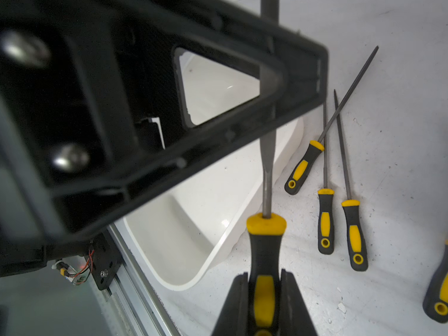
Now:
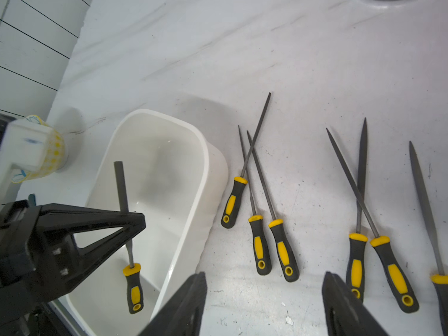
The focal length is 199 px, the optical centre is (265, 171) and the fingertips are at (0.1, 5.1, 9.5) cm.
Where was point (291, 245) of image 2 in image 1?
[363, 232]
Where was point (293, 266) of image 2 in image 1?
[363, 255]
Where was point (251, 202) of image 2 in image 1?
[324, 173]
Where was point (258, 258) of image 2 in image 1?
[322, 235]
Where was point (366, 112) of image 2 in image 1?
out of view
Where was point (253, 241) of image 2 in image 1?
[319, 215]
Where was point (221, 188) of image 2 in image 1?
[292, 150]
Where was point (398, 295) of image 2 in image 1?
out of view
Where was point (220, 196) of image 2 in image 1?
[289, 158]
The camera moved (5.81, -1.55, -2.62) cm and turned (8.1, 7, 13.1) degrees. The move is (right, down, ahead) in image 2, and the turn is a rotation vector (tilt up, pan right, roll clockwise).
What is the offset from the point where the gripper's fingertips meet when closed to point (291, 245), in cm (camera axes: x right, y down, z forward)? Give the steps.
Match in image 1: (363, 232)
Lens distortion: small
Without the rotation = (363, 232) rotated by (-8.1, -7, -13.1) degrees = (352, 238)
Shift in x = 352 - 291 = 61 px
Pixels from centre = 352 - 265 = 87 px
Depth = (focal length * move right - pixels from centre * move ahead) / shift = (199 * 5.81 - 87 * (-2.62)) / 61 = (1156.19 - (-227.94)) / 61 = 1384.13 / 61 = 22.7 cm
Right of the camera: about 3.0 cm
Down from the camera: about 7.9 cm
Offset = (right, down, depth) - fingertips = (3.0, 7.9, 22.7) - (0.1, 5.1, 9.5) = (2.9, 2.8, 13.2) cm
Is that point where the fingertips would close? no
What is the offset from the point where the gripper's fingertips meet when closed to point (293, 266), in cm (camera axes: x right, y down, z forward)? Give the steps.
Match in image 1: (363, 255)
Lens distortion: small
Without the rotation = (363, 255) rotated by (-8.1, -7, -13.1) degrees = (359, 262)
Shift in x = 359 - 293 = 66 px
Pixels from centre = 359 - 265 = 94 px
Depth = (focal length * move right - pixels from centre * move ahead) / shift = (199 * 5.81 - 94 * (-2.62)) / 66 = (1156.19 - (-246.28)) / 66 = 1402.47 / 66 = 21.2 cm
Right of the camera: about 3.0 cm
Down from the camera: about 9.4 cm
Offset = (right, down, depth) - fingertips = (3.0, 9.4, 21.2) - (0.1, 5.1, 9.5) = (2.9, 4.3, 11.7) cm
Is that point where the fingertips would close? no
